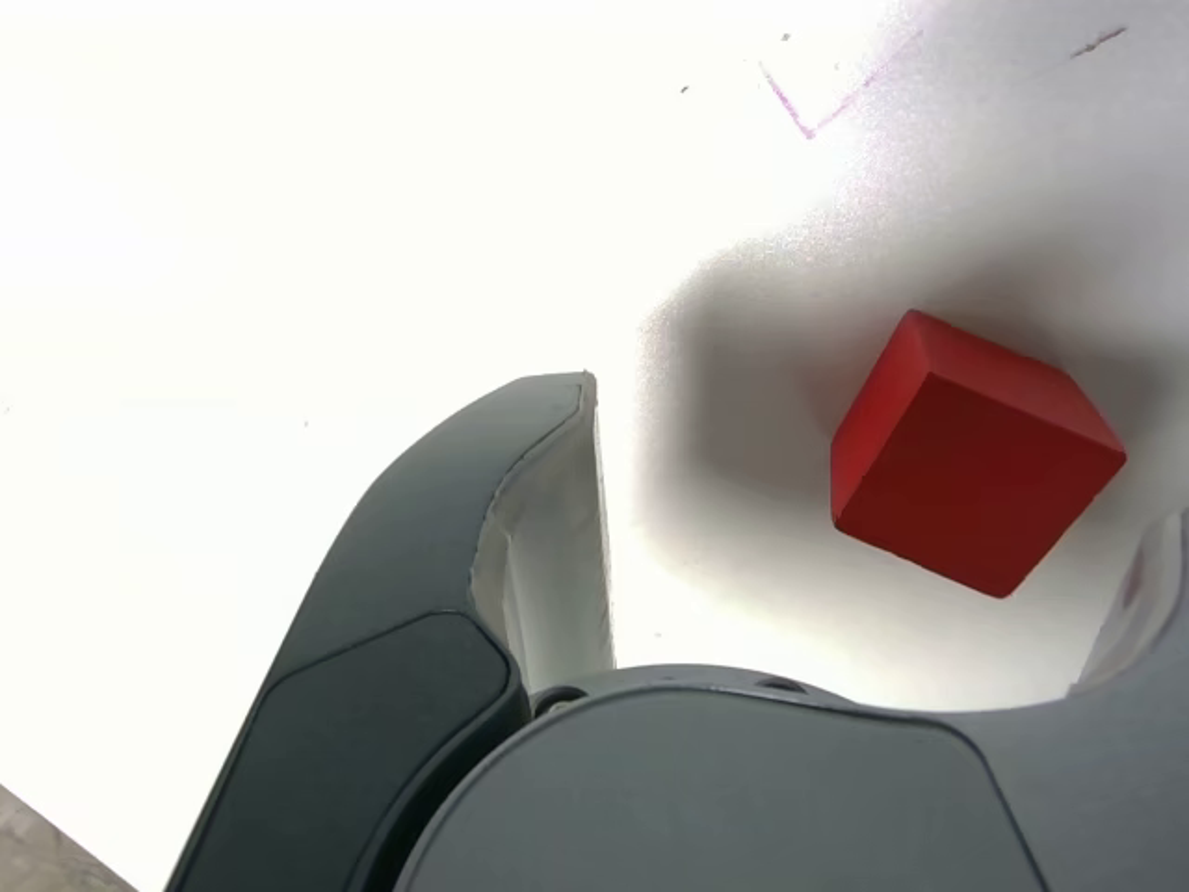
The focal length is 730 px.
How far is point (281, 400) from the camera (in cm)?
23.6
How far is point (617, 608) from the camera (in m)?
0.237
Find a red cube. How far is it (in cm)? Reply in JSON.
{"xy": [972, 450], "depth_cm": 13.9}
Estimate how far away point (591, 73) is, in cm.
16.4
